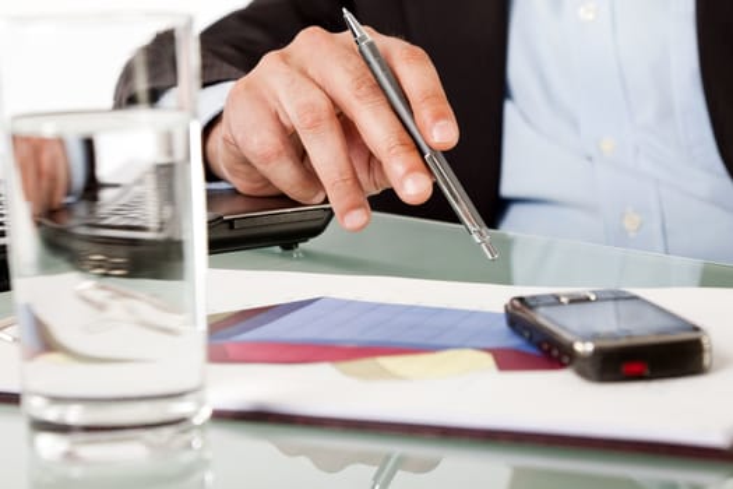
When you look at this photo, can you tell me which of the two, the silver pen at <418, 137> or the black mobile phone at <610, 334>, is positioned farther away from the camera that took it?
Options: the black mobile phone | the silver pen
the silver pen
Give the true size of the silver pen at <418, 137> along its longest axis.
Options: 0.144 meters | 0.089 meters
0.144 meters
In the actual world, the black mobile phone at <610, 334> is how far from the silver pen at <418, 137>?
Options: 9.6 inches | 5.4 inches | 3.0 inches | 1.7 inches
9.6 inches
